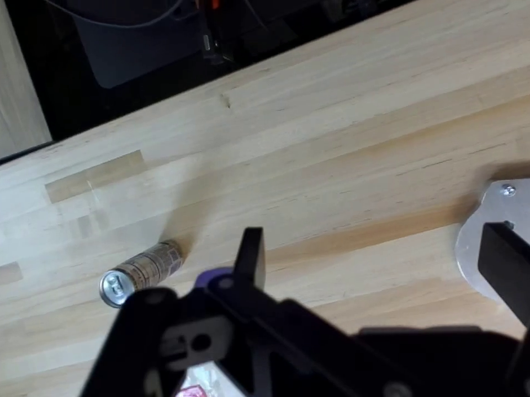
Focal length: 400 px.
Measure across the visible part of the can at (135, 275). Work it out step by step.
Physical size ≈ 13.6 cm
Endpoints: (101, 297), (180, 248)
Size in pixels = sqrt((180 - 101)^2 + (297 - 248)^2) = 93 px
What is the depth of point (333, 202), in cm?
57.2
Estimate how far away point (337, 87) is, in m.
0.546
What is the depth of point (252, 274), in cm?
12.1
